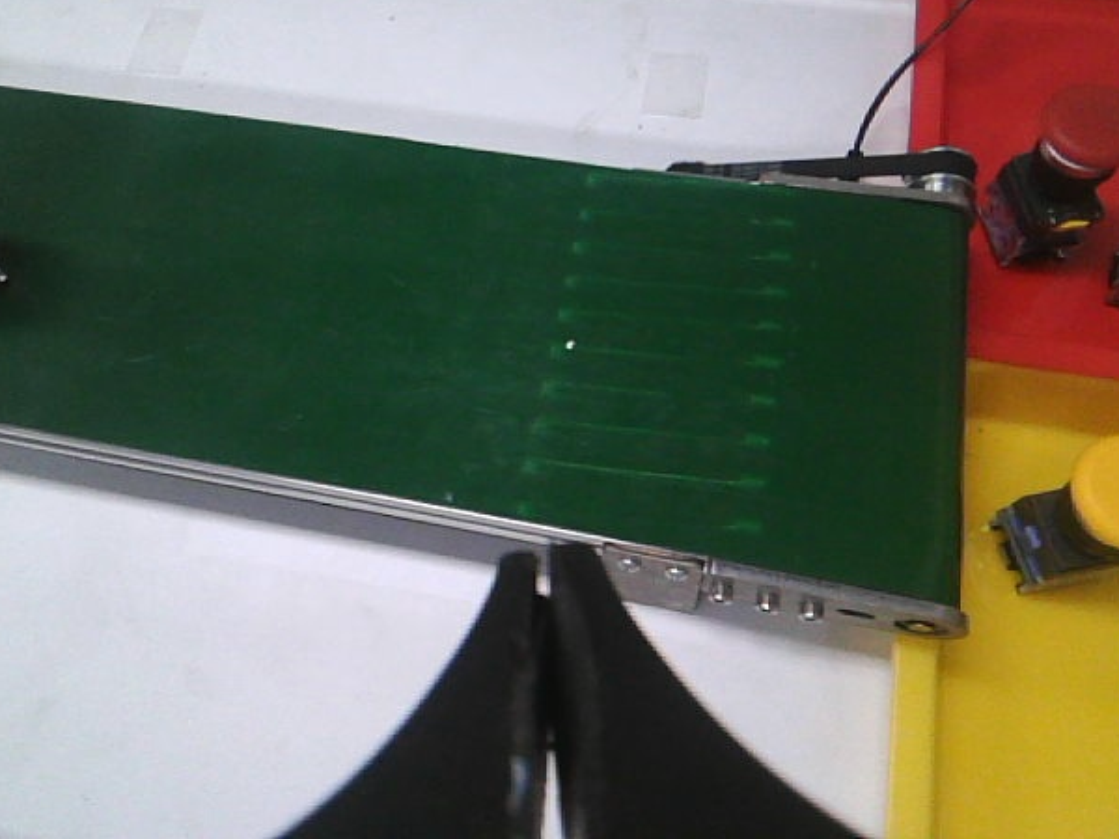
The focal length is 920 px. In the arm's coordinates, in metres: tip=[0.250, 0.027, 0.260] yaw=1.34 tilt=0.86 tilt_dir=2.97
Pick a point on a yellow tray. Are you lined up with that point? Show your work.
Yellow tray: pixel (1017, 737)
Where the gripper would land if lowered straight down: (609, 787)
Error right in the image ≈ 0.144 m
Error up in the image ≈ 0.014 m
Image right, in the arm's axes = (cos(yaw), sin(yaw)) = (cos(1.34), sin(1.34)) = (0.229, 0.973)
Image up, in the arm's axes = (-sin(yaw), cos(yaw)) = (-0.973, 0.229)
Move = error right × image right + error up × image up = 0.144 × (0.229, 0.973) + 0.014 × (-0.973, 0.229) = (0.019, 0.143) m
Target = tip + move = (0.250, 0.027) + (0.019, 0.143) = (0.269, 0.170) m
Distance to move = √(0.019² + 0.143²) = 0.144 m
Lined up (within 0.02 m)? 0.144 ≥ 0.02, so no
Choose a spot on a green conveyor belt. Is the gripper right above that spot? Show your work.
Green conveyor belt: pixel (692, 364)
Where the gripper would land if lowered straight down: (609, 787)
Error right in the image ≈ 0.037 m
Error up in the image ≈ 0.129 m
Image right, in the arm's axes = (cos(yaw), sin(yaw)) = (cos(1.34), sin(1.34)) = (0.229, 0.973)
Image up, in the arm's axes = (-sin(yaw), cos(yaw)) = (-0.973, 0.229)
Move = error right × image right + error up × image up = 0.037 × (0.229, 0.973) + 0.129 × (-0.973, 0.229) = (-0.117, 0.066) m
Target = tip + move = (0.250, 0.027) + (-0.117, 0.066) = (0.133, 0.093) m
Distance to move = √((-0.117)² + 0.066²) = 0.134 m
Lined up (within 0.02 m)? 0.134 ≥ 0.02, so no
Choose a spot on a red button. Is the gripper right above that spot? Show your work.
Red button: pixel (1091, 122)
Where the gripper would land if lowered straight down: (609, 787)
Error right in the image ≈ 0.190 m
Error up in the image ≈ 0.216 m
Image right, in the arm's axes = (cos(yaw), sin(yaw)) = (cos(1.34), sin(1.34)) = (0.229, 0.973)
Image up, in the arm's axes = (-sin(yaw), cos(yaw)) = (-0.973, 0.229)
Move = error right × image right + error up × image up = 0.190 × (0.229, 0.973) + 0.216 × (-0.973, 0.229) = (-0.167, 0.234) m
Target = tip + move = (0.250, 0.027) + (-0.167, 0.234) = (0.083, 0.261) m
Distance to move = √((-0.167)² + 0.234²) = 0.287 m
Lined up (within 0.02 m)? 0.287 ≥ 0.02, so no
